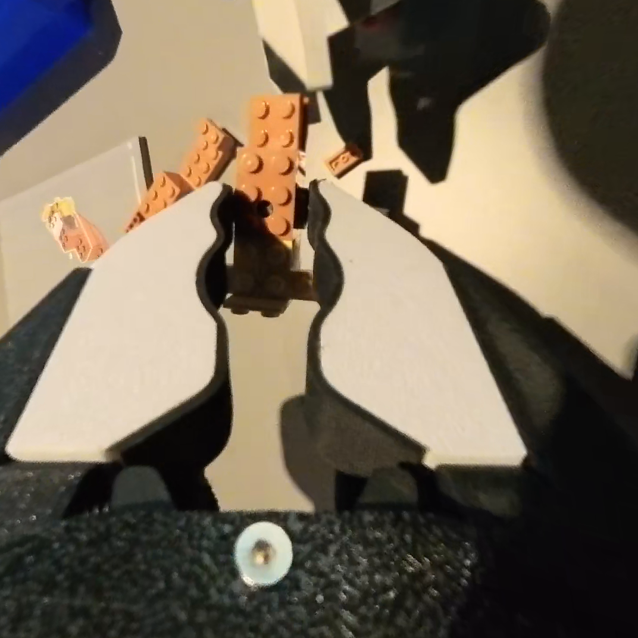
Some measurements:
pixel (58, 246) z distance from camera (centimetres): 26.7
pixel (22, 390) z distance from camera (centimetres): 6.9
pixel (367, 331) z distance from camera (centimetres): 8.3
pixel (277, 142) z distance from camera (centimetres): 13.0
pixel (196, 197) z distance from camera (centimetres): 11.0
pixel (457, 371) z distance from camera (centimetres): 7.9
